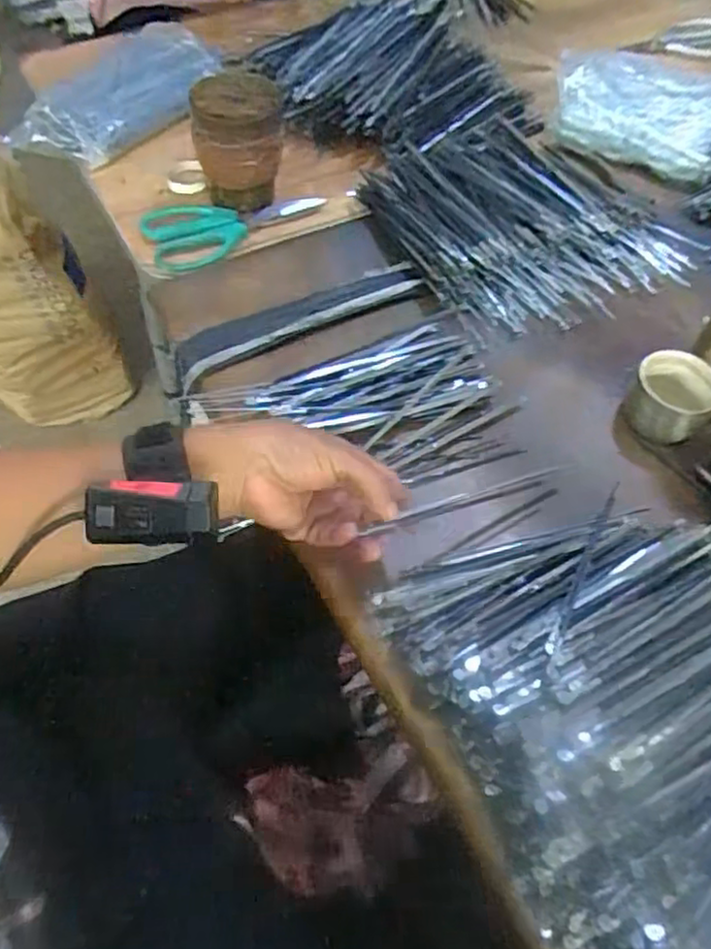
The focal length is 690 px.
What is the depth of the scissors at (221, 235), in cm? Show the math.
Edge pixels: (139, 222), (323, 207)
True size parallel to the image plane ≈ 18.4 cm
Size in pixels = √((323 − 139)² + (222 − 207)²) = 185 px
Distance from the camera = focal length × true size / size in pixels = 690 × 18.4 / 185 = 68.6 cm
